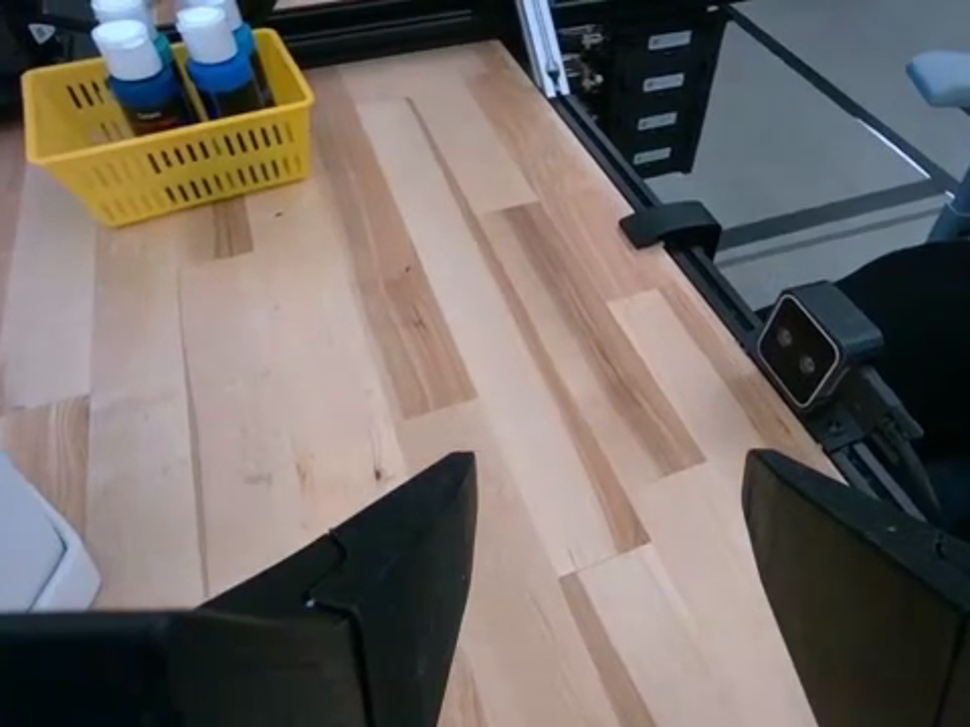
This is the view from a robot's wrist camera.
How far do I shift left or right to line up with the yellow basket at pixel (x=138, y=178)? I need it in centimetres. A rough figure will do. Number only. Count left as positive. +26
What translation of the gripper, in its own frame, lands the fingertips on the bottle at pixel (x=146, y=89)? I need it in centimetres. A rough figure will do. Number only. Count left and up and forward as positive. (+25, +8, +30)
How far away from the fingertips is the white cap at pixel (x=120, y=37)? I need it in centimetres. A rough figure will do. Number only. 40
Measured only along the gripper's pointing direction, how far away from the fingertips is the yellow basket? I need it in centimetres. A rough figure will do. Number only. 30
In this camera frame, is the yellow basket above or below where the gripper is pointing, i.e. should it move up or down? up
